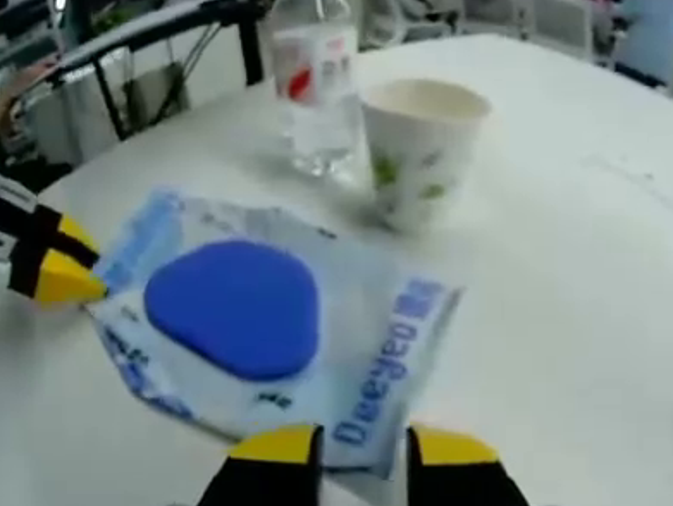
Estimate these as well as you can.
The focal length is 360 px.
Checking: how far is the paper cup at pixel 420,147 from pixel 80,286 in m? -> Approximately 0.210 meters
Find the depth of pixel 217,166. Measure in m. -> Approximately 0.315 meters
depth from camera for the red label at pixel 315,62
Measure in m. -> Approximately 0.216 meters
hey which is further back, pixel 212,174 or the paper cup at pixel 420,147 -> Pixel 212,174
